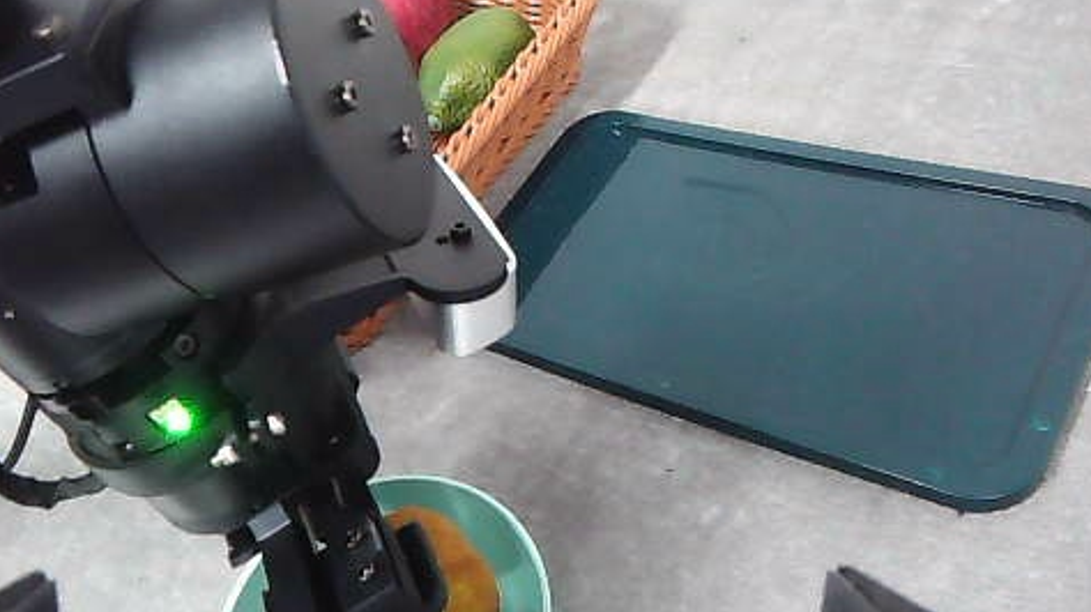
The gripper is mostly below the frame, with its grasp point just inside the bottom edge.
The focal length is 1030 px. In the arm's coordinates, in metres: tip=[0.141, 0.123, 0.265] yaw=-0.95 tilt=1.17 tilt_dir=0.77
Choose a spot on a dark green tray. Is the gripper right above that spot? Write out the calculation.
Dark green tray: pixel (811, 302)
Where the gripper would land: below the picture
Error right in the picture ≈ 0.085 m
Error up in the picture ≈ 0.259 m
Picture right, in the arm's axes = (cos(yaw), sin(yaw)) = (cos(-0.95), sin(-0.95)) = (0.582, -0.813)
Picture up, in the arm's axes = (-sin(yaw), cos(yaw)) = (0.813, 0.582)
Move = error right × picture right + error up × picture up = 0.085 × (0.582, -0.813) + 0.259 × (0.813, 0.582) = (0.260, 0.082) m
Target = tip + move = (0.141, 0.123) + (0.260, 0.082) = (0.401, 0.205) m
Distance to move = √(0.260² + 0.082²) = 0.273 m
Lined up (within 0.02 m)? 0.273 ≥ 0.02, so no
